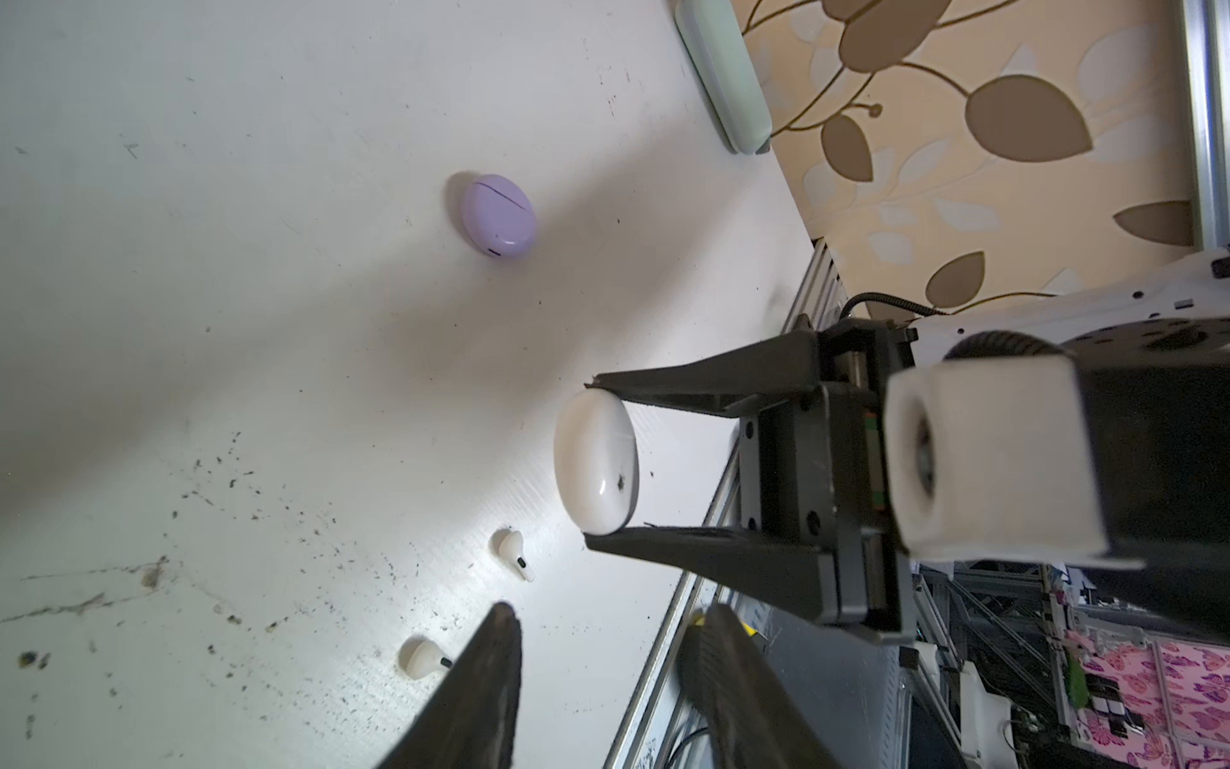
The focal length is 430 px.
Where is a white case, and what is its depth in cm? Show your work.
Pixel: (596, 459)
Opposite edges: (554, 464), (637, 459)
Size in the image = sqrt((637 - 554)^2 + (464 - 459)^2) = 83 px
Actual size: about 3.0 cm
Distance = focal length * actual size / size in the image = 430 * 3.0 / 83 = 15.5 cm
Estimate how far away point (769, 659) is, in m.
0.43
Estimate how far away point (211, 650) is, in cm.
16.9
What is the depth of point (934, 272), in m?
0.71
